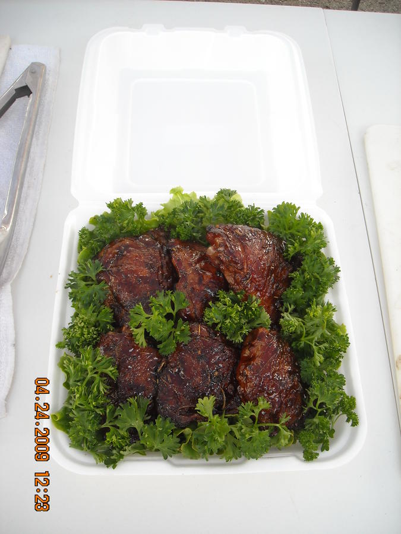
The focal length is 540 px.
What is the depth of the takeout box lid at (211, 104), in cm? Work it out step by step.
Edges: (76, 115), (313, 115)
Actual size ≈ 24.7 cm
Size in pixels = 313 - 76 = 237 px
Distance = focal length · actual size / size in pixels = 540 · 24.7 / 237 = 56.3 cm
